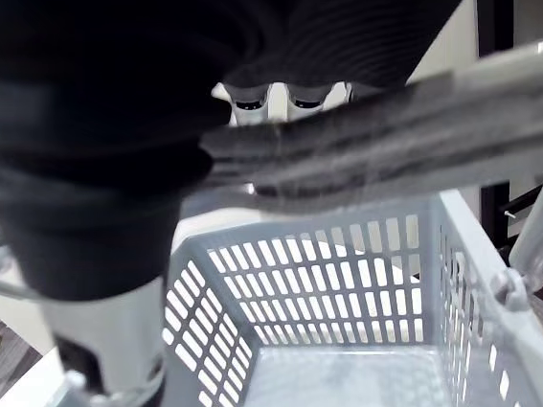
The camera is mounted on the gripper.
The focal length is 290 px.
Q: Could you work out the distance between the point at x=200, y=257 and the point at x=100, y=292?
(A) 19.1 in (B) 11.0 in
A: B
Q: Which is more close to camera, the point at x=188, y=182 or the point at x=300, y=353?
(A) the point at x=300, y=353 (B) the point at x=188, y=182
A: B
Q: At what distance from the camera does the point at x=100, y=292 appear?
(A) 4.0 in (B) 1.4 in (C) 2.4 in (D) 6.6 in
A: C
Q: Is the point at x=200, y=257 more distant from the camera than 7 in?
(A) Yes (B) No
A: A
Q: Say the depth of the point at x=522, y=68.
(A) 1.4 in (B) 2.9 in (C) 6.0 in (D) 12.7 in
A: B
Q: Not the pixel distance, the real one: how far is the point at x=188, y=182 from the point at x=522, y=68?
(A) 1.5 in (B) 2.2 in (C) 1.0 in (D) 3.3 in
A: D
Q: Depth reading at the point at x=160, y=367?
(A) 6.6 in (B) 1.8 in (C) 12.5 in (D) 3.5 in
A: D
